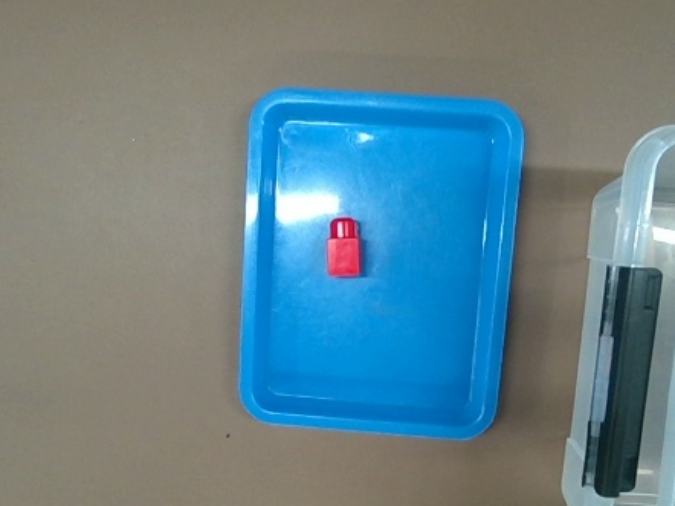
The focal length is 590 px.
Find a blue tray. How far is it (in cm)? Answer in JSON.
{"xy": [390, 350], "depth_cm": 62.6}
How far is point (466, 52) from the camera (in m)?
0.577
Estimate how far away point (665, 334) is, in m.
0.454
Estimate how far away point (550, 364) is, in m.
0.621
